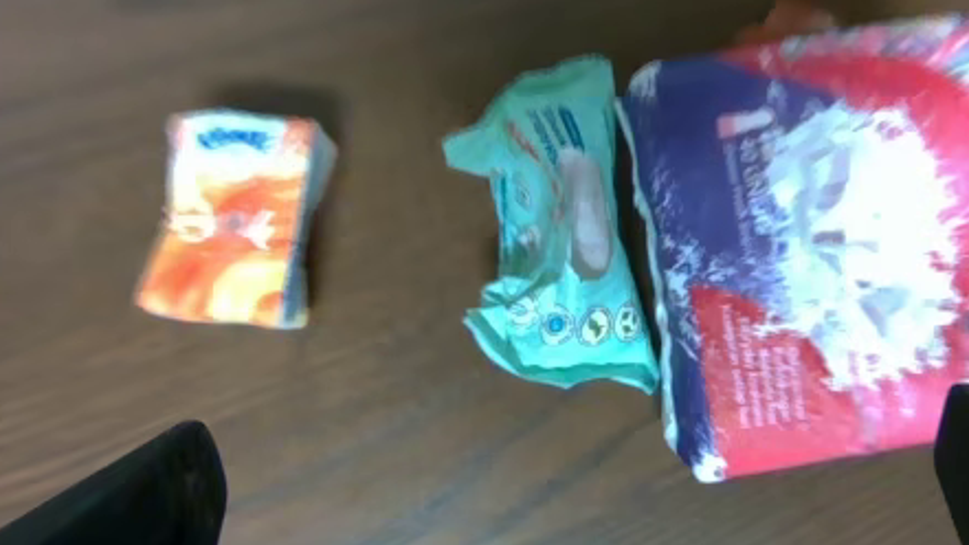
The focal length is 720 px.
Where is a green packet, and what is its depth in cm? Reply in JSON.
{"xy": [557, 328], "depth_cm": 23.9}
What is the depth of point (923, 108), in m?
0.221
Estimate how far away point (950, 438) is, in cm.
9.3
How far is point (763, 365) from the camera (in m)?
0.218
